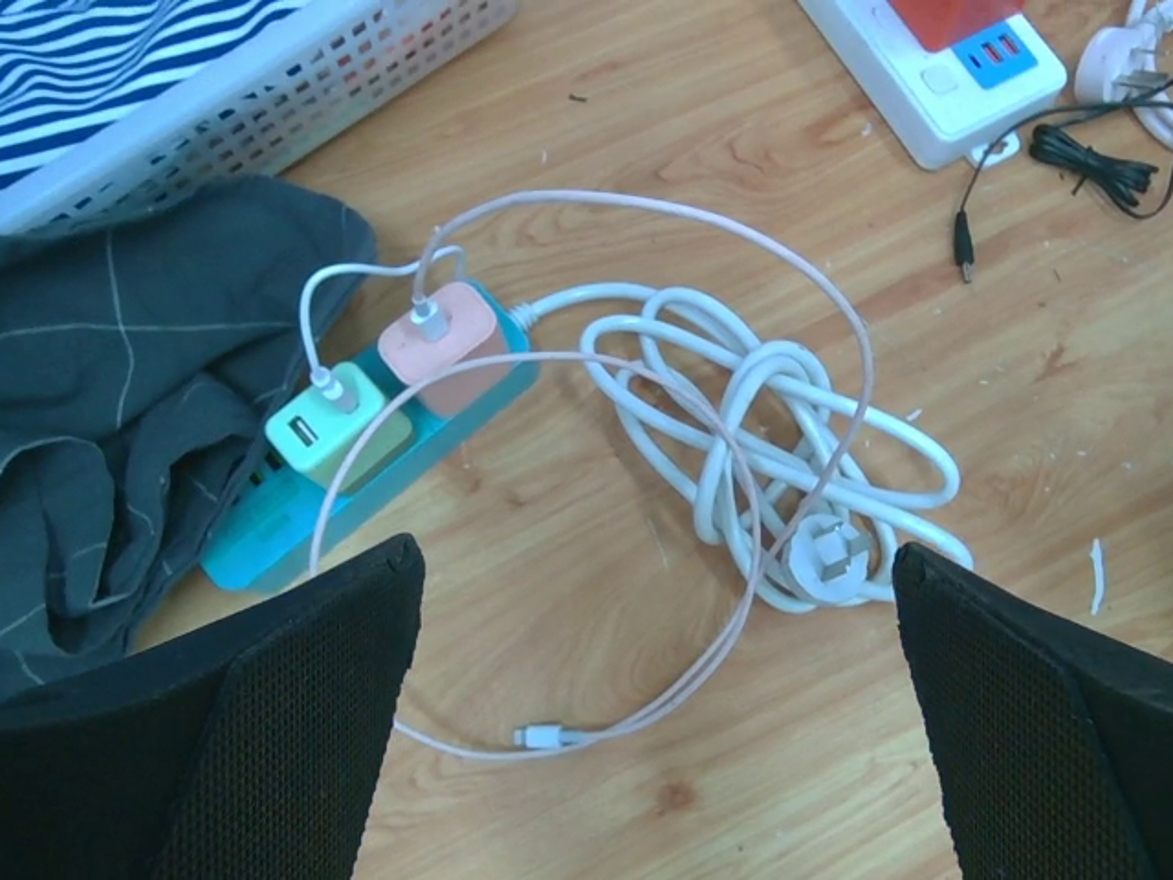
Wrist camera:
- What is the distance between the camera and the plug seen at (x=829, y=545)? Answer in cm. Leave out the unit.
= 30.4
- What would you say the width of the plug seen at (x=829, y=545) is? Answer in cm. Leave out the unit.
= 3.3
